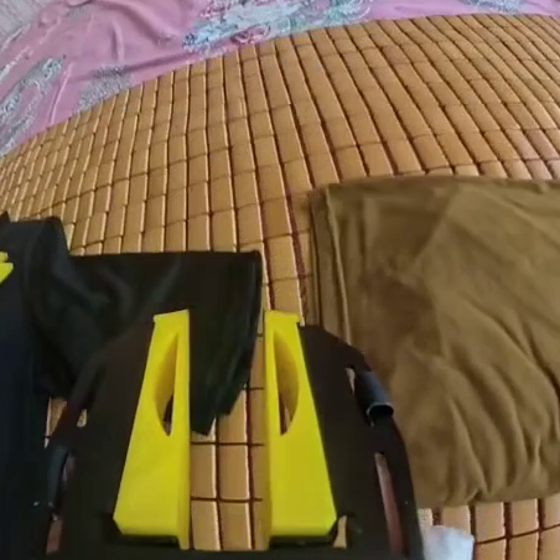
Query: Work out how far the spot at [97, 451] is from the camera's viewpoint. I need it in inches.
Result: 2.4 in
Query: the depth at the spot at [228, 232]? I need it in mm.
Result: 292 mm
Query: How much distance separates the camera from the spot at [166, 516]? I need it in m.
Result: 0.052 m
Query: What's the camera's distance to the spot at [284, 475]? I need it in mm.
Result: 63 mm
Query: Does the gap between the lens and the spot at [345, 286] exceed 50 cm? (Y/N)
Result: N
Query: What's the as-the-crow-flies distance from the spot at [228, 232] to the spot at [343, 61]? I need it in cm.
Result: 25.2 cm
